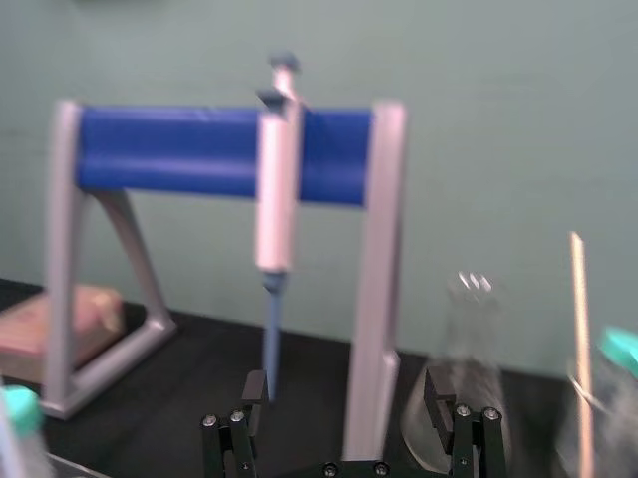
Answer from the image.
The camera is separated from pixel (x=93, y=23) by 0.729 meters.
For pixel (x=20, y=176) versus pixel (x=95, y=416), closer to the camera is pixel (x=95, y=416).
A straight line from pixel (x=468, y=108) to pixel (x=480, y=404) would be 0.450 meters long.
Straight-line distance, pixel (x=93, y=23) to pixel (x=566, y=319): 0.989 meters.
